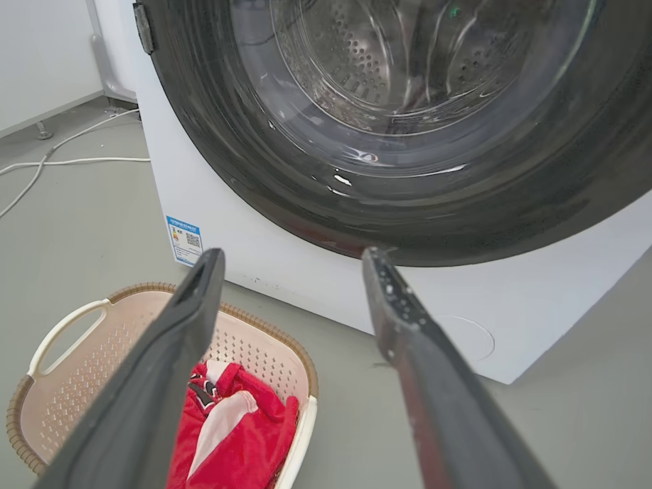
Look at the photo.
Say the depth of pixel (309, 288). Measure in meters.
0.585 m
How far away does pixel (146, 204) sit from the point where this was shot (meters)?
0.848 m
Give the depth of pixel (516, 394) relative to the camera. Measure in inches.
23.8 in
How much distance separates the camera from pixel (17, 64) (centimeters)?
86.2 cm
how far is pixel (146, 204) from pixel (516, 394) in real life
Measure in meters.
0.882 m
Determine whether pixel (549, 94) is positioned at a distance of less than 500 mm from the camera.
yes
